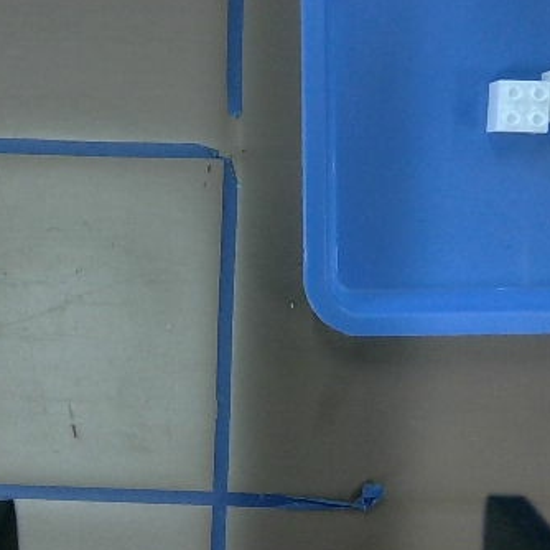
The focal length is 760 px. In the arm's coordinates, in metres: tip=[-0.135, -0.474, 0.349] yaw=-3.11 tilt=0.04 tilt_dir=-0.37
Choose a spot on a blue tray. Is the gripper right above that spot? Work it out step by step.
Blue tray: at (448, 228)
Where the gripper would land: (231, 269)
Offset right in the image ≈ 0.143 m
Offset up in the image ≈ 0.027 m
Image right, in the arm's axes = (cos(yaw), sin(yaw)) = (cos(-3.11), sin(-3.11)) = (-1.000, -0.032)
Image up, in the arm's axes = (-sin(yaw), cos(yaw)) = (0.032, -1.000)
Move = offset right × image right + offset up × image up = 0.143 × (-1.000, -0.032) + 0.027 × (0.032, -1.000) = (-0.142, -0.032) m
New position = tip + move = (-0.135, -0.474) + (-0.142, -0.032) = (-0.277, -0.506) m
Distance to move = √((-0.142)² + (-0.032)²) = 0.146 m
Lined up (within 0.02 m)? 0.146 ≥ 0.02, so no
